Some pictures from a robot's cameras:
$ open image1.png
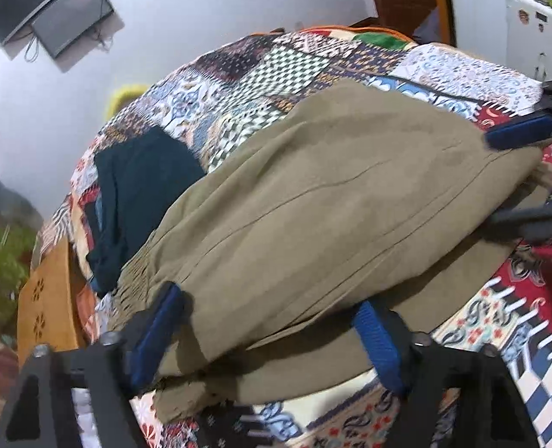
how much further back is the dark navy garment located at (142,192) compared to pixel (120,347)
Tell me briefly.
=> 34.2 cm more distance.
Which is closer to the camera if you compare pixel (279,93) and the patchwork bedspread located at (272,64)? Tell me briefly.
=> Closer: pixel (279,93)
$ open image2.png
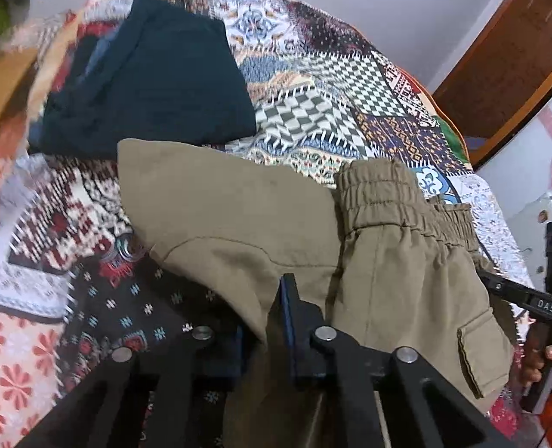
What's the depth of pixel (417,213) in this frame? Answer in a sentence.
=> That's 16.1 cm.
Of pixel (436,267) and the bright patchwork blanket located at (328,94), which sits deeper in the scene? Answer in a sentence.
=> I'd go with the bright patchwork blanket located at (328,94).
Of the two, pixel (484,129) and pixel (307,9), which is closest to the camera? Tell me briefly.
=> Pixel (307,9), it seems.
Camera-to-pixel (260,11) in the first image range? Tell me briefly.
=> 130.6 cm, roughly.
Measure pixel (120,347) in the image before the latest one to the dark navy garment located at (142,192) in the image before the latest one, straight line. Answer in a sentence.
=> I get 39.6 cm.
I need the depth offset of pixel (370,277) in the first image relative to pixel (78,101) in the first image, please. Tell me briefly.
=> Close to -90.4 cm.
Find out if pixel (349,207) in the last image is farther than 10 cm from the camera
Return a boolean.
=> True
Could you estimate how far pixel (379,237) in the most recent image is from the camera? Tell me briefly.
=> 14.9 cm.
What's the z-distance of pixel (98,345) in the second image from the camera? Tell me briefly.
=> Around 11.2 cm.
